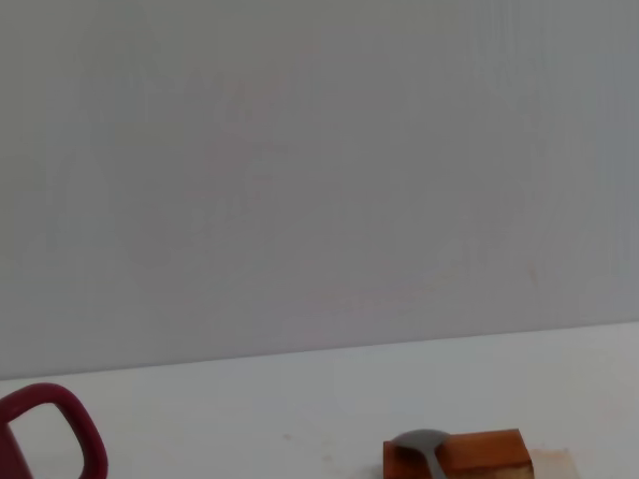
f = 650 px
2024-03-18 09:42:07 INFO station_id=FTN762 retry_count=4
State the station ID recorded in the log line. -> The station ID in the log line is FTN762.
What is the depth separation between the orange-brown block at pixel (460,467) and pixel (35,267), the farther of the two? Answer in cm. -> 20.2 cm
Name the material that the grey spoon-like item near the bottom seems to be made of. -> It looks like metal.
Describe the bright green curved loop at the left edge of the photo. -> The curved loop at the left edge is dark red, not bright green.
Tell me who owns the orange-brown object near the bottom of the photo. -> Can't tell from the photo.
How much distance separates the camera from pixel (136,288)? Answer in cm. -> 46.9 cm
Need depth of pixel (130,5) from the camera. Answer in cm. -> 40.3 cm
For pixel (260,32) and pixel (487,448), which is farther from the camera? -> pixel (260,32)
